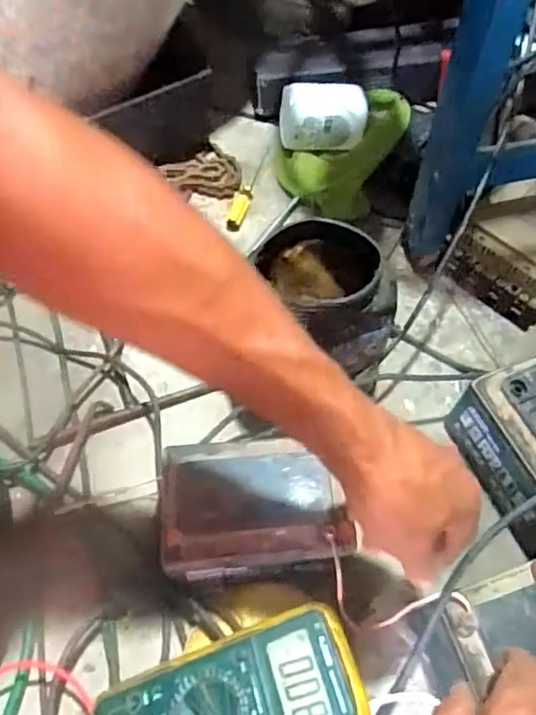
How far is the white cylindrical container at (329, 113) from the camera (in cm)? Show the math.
Endpoints: (278, 118), (368, 118)
Actual size ≈ 12.0 cm
Size in the image = 368 - 278 = 90 px
Focal length ≈ 600 px
Distance from the camera = focal length × actual size / size in the image = 600 × 12.0 / 90 = 80.0 cm
